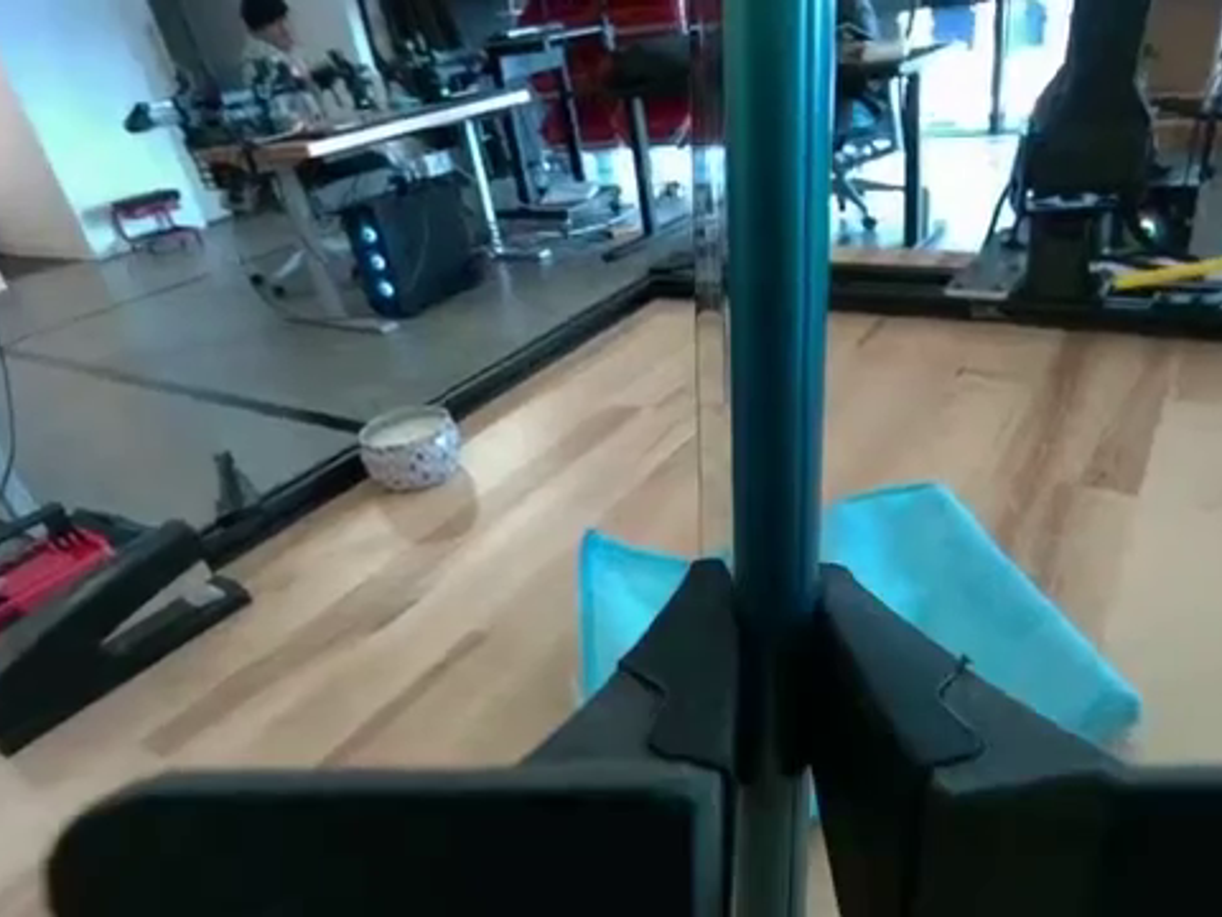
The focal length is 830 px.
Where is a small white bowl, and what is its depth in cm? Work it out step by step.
Location: (411, 452)
Endpoints: (359, 454), (460, 443)
Span in the image = √((460 - 359)² + (454 - 443)²) = 102 px
Real span ≈ 6.7 cm
Depth = focal length × real span / span in the image = 830 × 6.7 / 102 = 54.5 cm
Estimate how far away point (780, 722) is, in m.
0.090
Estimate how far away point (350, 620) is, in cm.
43.6
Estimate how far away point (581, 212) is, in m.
4.583
